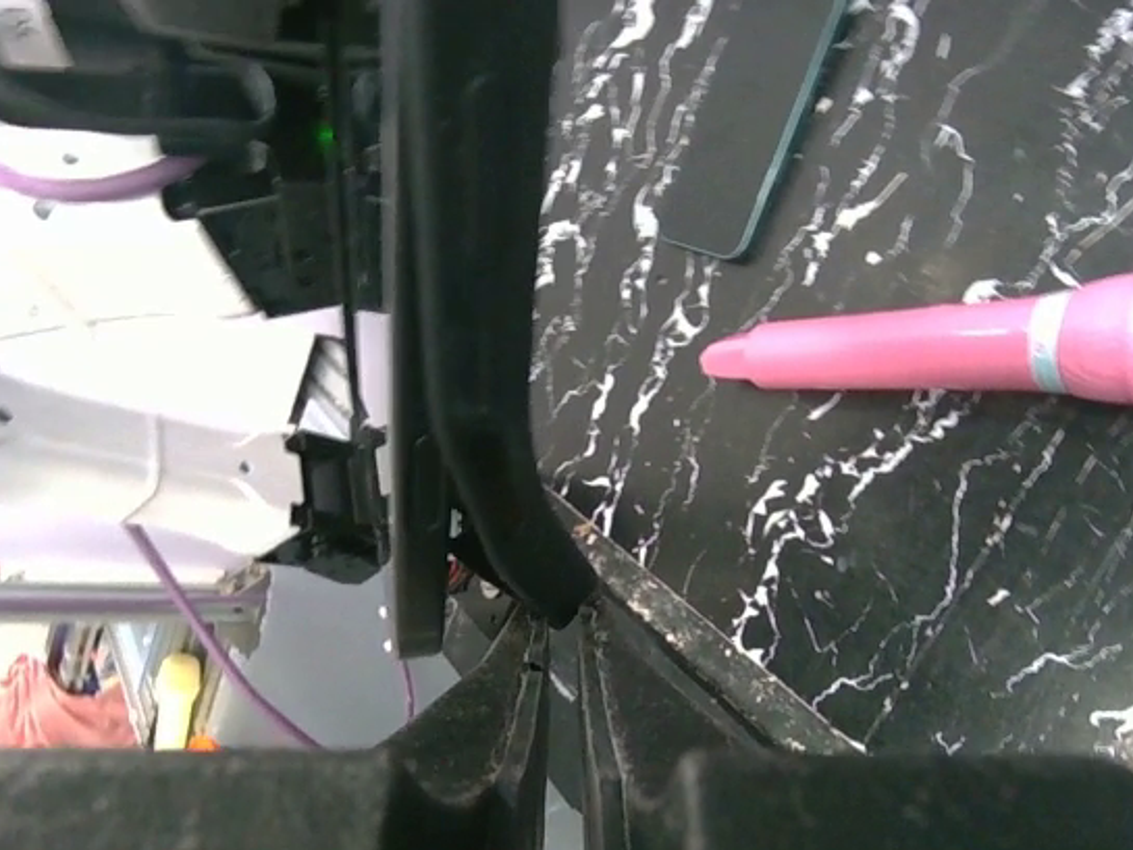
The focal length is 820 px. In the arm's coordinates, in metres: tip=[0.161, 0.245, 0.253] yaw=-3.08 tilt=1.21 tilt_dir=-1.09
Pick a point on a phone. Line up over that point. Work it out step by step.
Phone: pixel (755, 104)
Going straight down, the gripper lands at: (1035, 630)
Gap right in the picture ≈ -0.111 m
Gap up in the picture ≈ 0.278 m
Picture right, in the arm's axes = (cos(yaw), sin(yaw)) = (cos(-3.08), sin(-3.08)) = (-0.998, -0.062)
Picture up, in the arm's axes = (-sin(yaw), cos(yaw)) = (0.062, -0.998)
Move = gap right * picture right + gap up * picture up = -0.111 * (-0.998, -0.062) + 0.278 * (0.062, -0.998) = (0.128, -0.271) m
Goal = tip + move = (0.161, 0.245) + (0.128, -0.271) = (0.289, -0.026) m
Distance to move = sqrt(0.128^2 + (-0.271)^2) = 0.300 m
Lined up before moving (within 0.02 m)? 0.300 >= 0.02, so no
